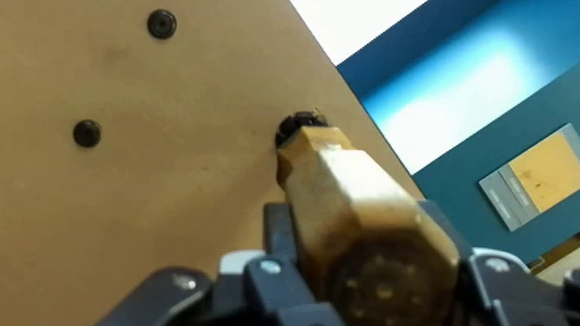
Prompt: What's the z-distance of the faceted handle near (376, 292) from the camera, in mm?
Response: 121mm

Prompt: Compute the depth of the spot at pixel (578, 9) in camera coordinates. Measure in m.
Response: 2.688m

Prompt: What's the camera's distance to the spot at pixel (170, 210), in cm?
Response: 30.4cm

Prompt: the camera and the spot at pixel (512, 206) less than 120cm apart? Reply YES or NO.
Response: NO

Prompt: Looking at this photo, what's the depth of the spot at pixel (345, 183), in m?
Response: 0.145m

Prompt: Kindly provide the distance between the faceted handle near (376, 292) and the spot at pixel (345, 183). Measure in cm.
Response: 3.3cm

